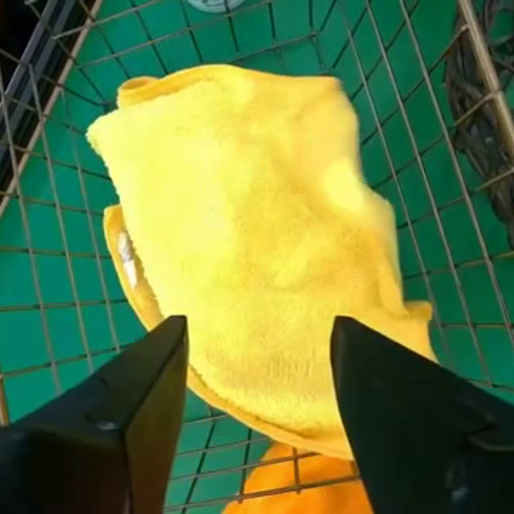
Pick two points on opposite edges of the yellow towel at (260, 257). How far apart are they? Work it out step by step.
Actual size ≈ 24.1 cm
Edge pixels: (187, 70), (338, 455)
Apparent size = √((338 − 187)² + (455 − 70)²) = 414 px
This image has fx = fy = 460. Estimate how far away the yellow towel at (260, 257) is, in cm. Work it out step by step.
Depth = focal length × actual size ÷ apparent size = 460 × 24.1 ÷ 414 = 26.8 cm
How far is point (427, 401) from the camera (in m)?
0.07
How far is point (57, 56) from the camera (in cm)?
33.5
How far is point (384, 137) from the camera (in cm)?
29.3
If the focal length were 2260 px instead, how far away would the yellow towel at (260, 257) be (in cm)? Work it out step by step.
Depth = focal length × actual size ÷ apparent size = 2260 × 24.1 ÷ 414 = 131.6 cm
